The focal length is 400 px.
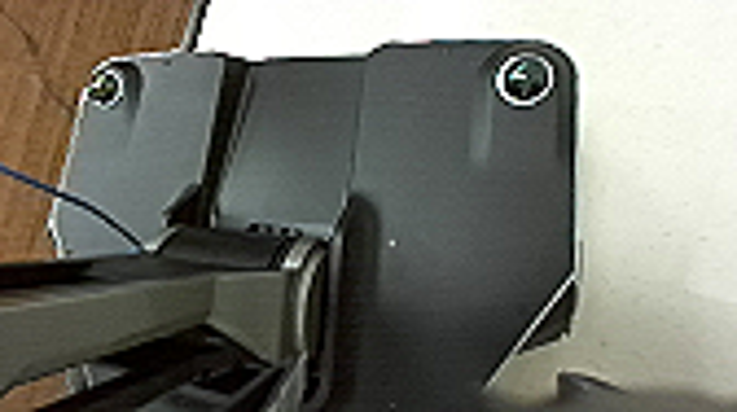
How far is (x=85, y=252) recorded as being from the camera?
0.504 meters

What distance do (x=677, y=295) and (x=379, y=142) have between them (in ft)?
1.751

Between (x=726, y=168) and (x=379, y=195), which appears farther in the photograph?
(x=726, y=168)

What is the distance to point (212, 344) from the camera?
29.0 centimetres

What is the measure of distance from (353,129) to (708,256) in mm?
574

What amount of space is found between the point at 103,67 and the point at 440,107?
459 mm

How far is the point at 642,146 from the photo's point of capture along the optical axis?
626mm

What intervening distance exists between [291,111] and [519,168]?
0.280 meters

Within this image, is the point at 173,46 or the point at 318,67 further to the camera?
the point at 173,46

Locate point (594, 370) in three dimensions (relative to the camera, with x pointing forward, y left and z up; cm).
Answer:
(61.9, -35.4, -25.8)

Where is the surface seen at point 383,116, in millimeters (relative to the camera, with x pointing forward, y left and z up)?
(438, -18, 100)

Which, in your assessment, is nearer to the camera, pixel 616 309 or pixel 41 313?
pixel 41 313

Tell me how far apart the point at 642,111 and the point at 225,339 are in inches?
26.94

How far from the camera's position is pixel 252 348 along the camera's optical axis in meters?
0.309

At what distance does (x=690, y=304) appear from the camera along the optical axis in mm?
600

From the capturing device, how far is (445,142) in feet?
1.375

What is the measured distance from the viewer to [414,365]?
391 mm

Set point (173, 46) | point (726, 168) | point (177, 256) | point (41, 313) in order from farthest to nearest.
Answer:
point (173, 46), point (726, 168), point (177, 256), point (41, 313)

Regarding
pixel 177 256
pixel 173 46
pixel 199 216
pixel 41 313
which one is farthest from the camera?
pixel 173 46

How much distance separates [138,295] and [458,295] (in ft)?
0.922

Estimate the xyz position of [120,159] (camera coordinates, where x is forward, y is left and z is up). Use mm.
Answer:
(518, 322, 60)

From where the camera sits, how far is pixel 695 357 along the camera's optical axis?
59.5cm

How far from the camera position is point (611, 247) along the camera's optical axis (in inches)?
24.68
